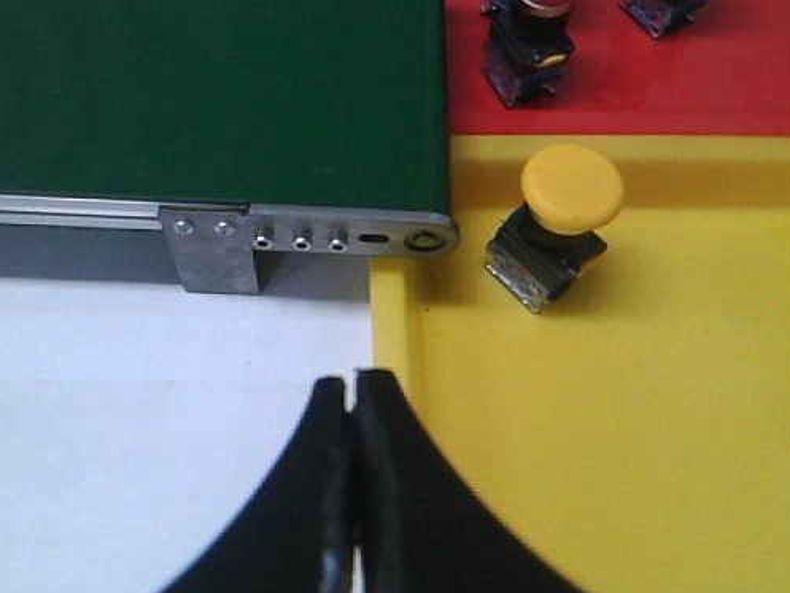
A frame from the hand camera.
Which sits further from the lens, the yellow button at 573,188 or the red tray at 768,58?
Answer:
red tray
